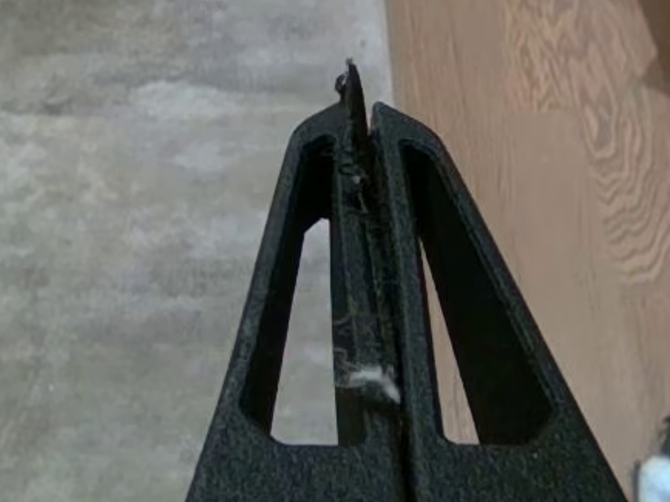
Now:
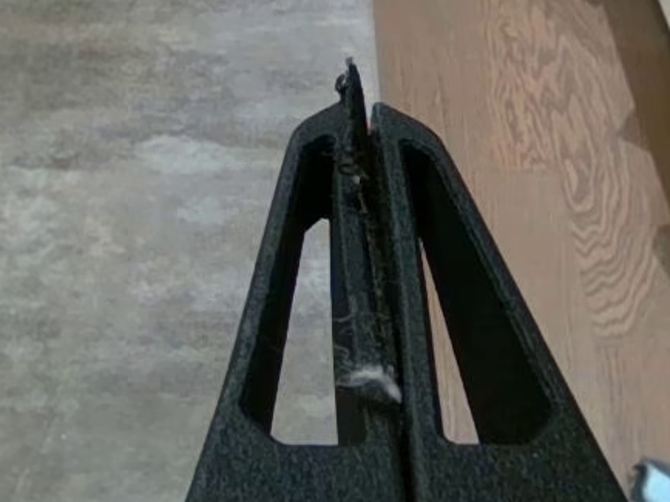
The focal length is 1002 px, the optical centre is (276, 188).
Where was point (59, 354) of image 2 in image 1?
[48, 303]
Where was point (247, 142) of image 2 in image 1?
[249, 88]
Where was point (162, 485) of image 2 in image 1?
[157, 438]
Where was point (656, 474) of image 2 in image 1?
out of view
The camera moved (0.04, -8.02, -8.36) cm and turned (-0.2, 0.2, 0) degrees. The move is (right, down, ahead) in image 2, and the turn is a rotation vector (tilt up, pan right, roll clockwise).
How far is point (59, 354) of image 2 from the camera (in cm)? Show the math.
Match in image 1: (48, 303)
Lens distortion: small
Without the rotation = (48, 303) rotated by (0.2, -0.2, 0) degrees = (44, 300)
Parallax in y = 300 - 354 = -54 px
Pixels from centre = 300 - 188 = 112 px
Depth = (focal length * move down - pixels from centre * move ahead) / parallax = (1002 * (-8.02) - 112 * (-8.36)) / (-54) = (-8036.04 - (-936.32)) / (-54) = -7099.72 / (-54) = 131.5 cm
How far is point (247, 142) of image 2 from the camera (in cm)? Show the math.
Match in image 1: (249, 88)
Lens distortion: small
Without the rotation = (249, 88) rotated by (0.2, -0.2, 0) degrees = (245, 84)
Parallax in y = 84 - 142 = -58 px
Pixels from centre = 84 - 188 = -104 px
Depth = (focal length * move down - pixels from centre * move ahead) / parallax = (1002 * (-8.02) - (-104) * (-8.36)) / (-58) = (-8036.04 - 869.44) / (-58) = -8905.48 / (-58) = 153.5 cm
